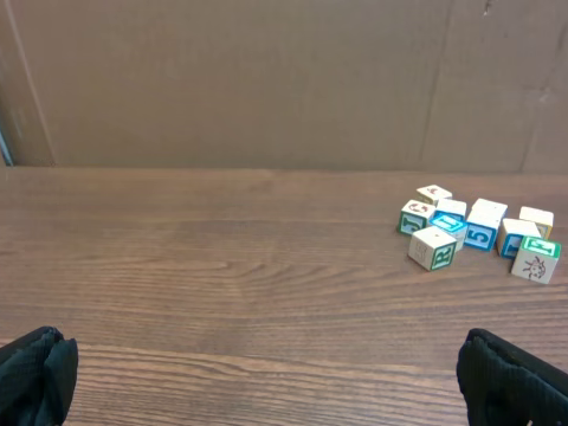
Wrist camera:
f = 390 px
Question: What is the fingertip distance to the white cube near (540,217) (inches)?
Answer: 17.3 inches

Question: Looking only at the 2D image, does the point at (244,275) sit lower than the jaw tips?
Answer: No

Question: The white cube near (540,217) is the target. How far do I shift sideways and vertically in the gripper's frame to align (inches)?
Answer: Right: 12.1 inches, then down: 4.3 inches

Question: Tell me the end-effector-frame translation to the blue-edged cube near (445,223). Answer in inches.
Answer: Right: 8.0 inches, then down: 4.5 inches, then forward: 11.4 inches

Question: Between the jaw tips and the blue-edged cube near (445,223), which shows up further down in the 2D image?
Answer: The jaw tips

